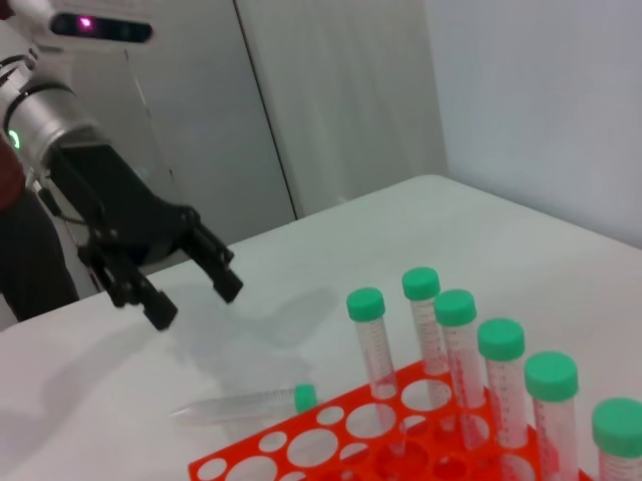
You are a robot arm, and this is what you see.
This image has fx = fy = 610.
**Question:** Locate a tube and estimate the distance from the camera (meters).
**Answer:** (241,406), 0.48 meters

